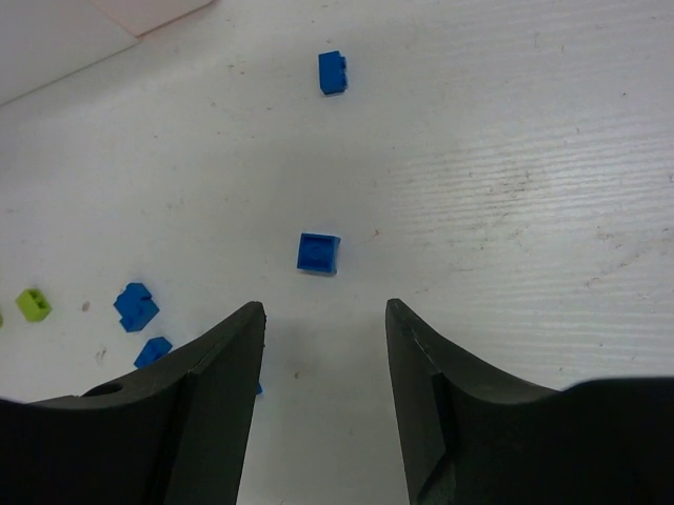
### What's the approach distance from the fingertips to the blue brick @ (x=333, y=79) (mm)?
97 mm

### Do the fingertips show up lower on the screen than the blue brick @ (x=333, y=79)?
yes

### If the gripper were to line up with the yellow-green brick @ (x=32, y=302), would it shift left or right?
left

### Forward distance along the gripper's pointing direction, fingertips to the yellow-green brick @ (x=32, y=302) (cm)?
4 cm

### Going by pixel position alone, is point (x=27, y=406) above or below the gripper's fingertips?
below

